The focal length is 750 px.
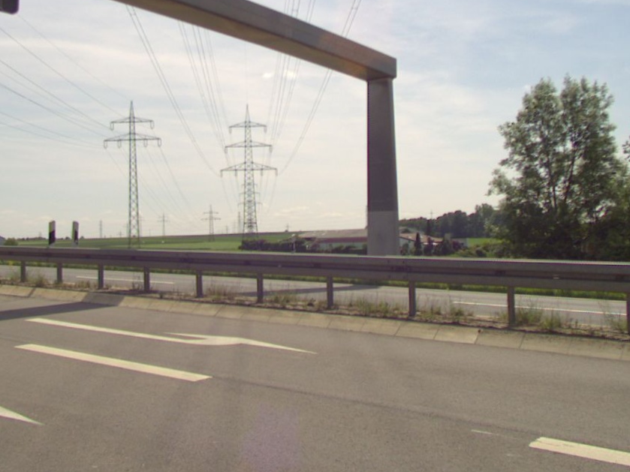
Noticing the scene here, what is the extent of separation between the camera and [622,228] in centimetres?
3586

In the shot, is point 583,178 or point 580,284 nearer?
point 580,284

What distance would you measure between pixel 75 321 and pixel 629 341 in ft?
23.6

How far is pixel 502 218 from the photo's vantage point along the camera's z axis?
41.0m

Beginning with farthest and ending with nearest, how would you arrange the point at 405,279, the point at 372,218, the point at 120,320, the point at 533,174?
1. the point at 533,174
2. the point at 372,218
3. the point at 120,320
4. the point at 405,279

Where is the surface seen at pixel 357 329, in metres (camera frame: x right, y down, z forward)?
(0.51, 1.14, 9.66)

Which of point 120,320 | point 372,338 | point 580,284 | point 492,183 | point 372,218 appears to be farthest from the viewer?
point 492,183

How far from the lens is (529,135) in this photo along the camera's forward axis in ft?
134

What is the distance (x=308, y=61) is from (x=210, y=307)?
1091 centimetres

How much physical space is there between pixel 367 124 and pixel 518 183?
63.2 ft

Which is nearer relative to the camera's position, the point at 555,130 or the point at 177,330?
the point at 177,330

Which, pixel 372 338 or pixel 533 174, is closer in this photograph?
pixel 372 338

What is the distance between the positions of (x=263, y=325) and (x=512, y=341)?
330cm

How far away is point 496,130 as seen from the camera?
4030 centimetres

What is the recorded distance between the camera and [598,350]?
803 cm

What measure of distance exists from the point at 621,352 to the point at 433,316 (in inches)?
95.9

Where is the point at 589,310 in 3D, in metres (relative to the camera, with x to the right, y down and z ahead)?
(4.92, 1.29, 14.35)

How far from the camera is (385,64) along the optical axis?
2233cm

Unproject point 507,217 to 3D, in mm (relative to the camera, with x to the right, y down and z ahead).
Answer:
(9570, -911, 39278)

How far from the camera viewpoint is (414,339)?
29.7ft

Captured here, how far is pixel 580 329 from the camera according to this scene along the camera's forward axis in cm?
856

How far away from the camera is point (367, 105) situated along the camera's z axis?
22.8 m

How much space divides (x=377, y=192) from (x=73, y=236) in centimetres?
1035
